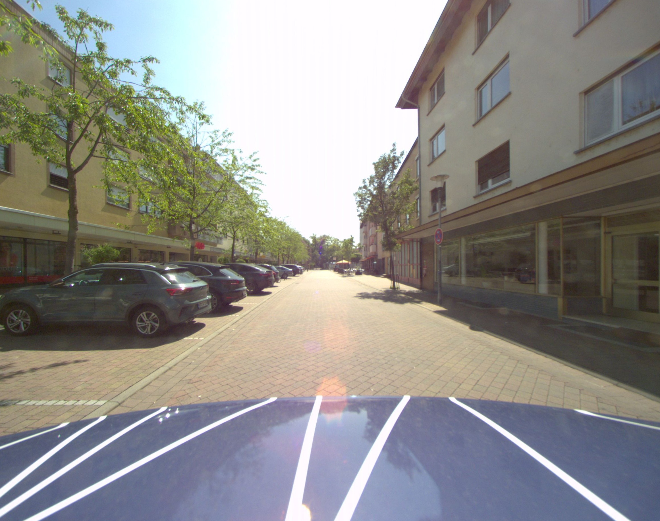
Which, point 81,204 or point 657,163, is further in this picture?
point 81,204

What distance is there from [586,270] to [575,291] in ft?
4.18

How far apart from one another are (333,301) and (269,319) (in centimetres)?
401

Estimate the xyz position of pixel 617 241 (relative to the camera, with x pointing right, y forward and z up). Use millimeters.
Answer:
(7183, 6815, 454)

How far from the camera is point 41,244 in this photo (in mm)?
12525

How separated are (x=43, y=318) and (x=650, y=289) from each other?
13.0 meters

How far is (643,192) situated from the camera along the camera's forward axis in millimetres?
5245

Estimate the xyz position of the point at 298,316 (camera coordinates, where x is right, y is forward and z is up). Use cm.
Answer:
(-105, 825, -182)

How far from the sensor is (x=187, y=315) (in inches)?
216

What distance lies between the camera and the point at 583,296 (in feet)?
36.6

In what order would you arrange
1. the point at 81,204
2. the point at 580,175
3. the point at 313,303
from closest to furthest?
the point at 580,175, the point at 313,303, the point at 81,204

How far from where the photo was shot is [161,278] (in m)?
5.67

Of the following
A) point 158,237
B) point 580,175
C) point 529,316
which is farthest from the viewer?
point 158,237

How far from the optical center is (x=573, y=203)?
6.60 metres

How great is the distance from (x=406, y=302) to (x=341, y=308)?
3337 mm

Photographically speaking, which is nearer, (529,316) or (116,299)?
(116,299)

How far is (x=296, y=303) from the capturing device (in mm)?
11140

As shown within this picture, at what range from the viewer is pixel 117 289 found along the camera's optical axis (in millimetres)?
5296

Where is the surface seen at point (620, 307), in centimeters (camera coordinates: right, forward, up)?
(726, 677, -119)

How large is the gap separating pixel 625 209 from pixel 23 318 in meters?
12.4

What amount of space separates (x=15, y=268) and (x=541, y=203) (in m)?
20.4

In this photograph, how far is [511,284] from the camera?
9733 mm

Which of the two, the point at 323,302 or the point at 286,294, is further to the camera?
the point at 286,294
